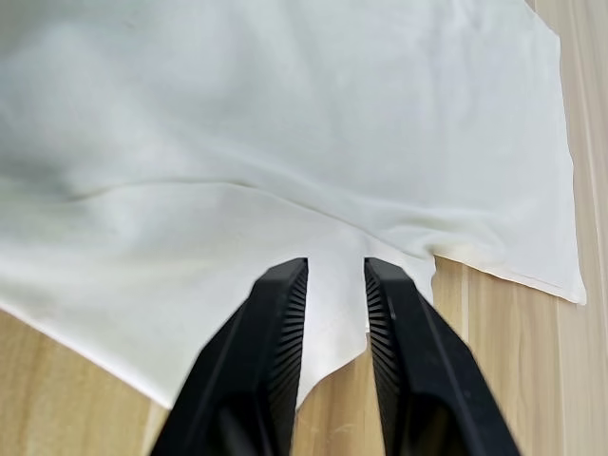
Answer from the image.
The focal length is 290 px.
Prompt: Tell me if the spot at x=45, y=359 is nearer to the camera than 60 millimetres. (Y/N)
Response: N.

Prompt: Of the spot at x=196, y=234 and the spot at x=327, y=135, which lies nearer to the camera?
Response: The spot at x=196, y=234.

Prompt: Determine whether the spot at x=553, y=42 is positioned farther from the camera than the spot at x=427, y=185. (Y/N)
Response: Y.

